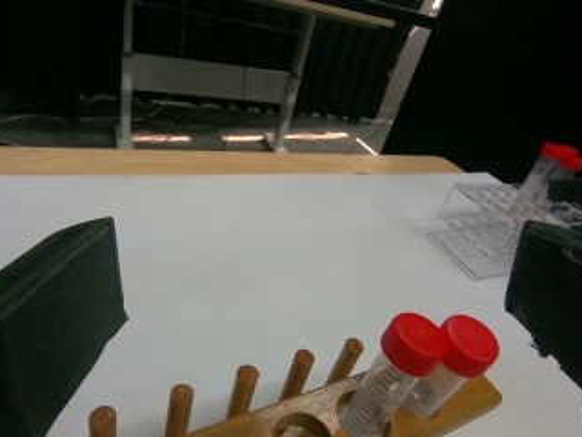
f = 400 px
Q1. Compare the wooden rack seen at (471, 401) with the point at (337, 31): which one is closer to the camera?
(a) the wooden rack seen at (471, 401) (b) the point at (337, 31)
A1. (a) the wooden rack seen at (471, 401)

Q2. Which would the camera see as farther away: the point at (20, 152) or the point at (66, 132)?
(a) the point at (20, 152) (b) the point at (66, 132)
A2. (b) the point at (66, 132)

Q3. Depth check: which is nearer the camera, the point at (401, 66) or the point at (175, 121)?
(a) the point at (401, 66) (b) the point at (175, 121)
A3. (b) the point at (175, 121)

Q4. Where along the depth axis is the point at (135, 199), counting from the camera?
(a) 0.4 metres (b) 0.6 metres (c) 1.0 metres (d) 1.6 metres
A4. (a) 0.4 metres

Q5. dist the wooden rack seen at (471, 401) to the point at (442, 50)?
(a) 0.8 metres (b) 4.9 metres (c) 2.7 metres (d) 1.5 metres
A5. (d) 1.5 metres

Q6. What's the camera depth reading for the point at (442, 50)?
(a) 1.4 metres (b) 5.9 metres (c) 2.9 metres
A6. (a) 1.4 metres

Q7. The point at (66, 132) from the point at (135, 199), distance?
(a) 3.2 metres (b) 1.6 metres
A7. (b) 1.6 metres

